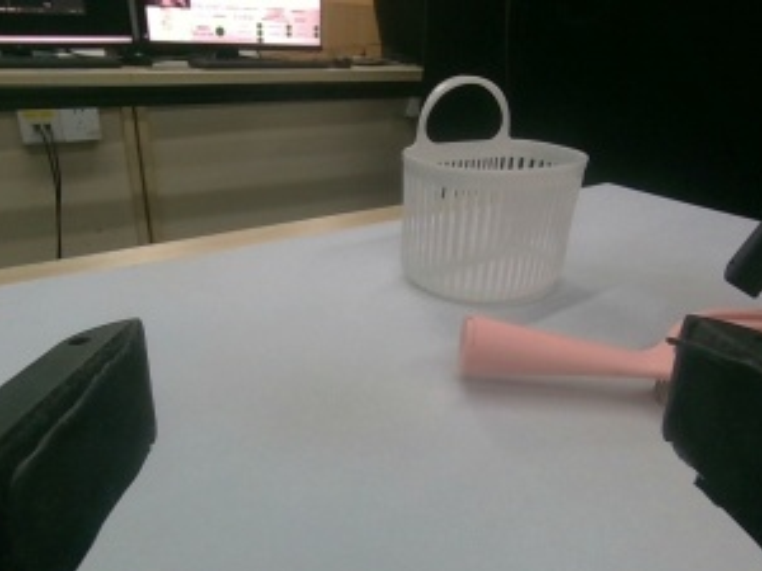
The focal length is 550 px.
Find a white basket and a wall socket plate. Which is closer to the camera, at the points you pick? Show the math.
White basket: pixel (488, 196), depth ≈ 34.1 cm
Wall socket plate: pixel (69, 120), depth ≈ 127.5 cm
Compare the depths: 34.1 < 127.5
Answer: white basket
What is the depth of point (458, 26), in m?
1.378
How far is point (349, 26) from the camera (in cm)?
212.4
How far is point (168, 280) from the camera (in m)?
0.398
